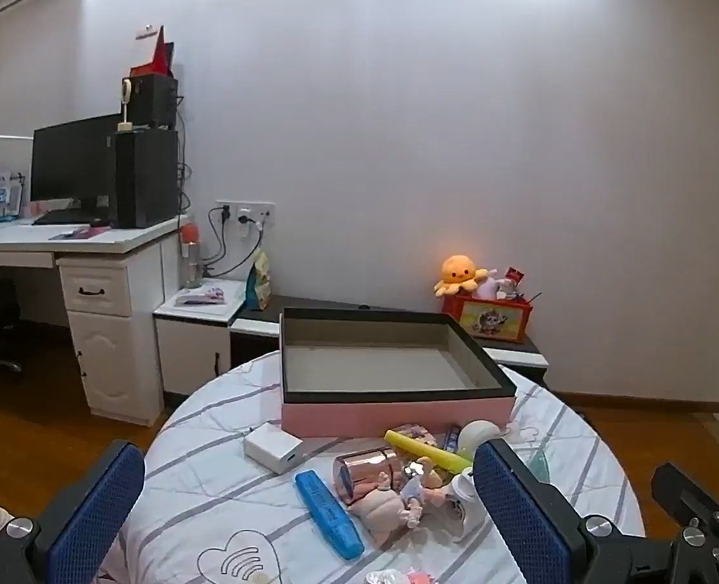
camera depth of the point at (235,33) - 135 cm
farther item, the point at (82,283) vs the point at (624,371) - The point at (624,371)
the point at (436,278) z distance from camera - 168 cm
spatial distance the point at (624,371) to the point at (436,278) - 123 cm
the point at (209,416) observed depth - 42 cm
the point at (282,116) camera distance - 147 cm
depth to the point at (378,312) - 65 cm
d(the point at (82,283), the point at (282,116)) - 99 cm
